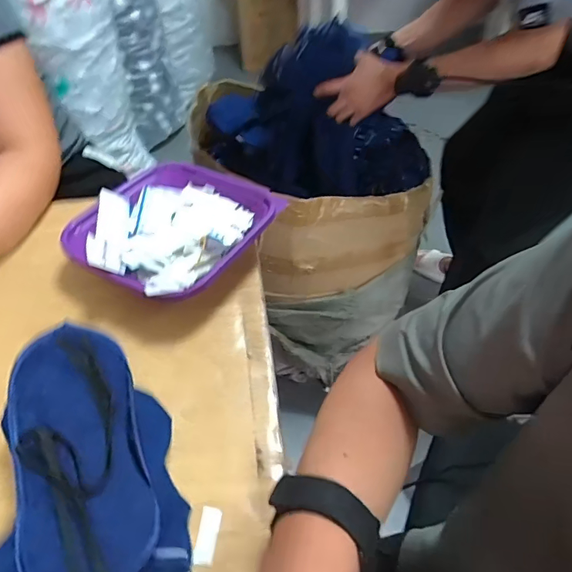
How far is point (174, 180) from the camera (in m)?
0.465
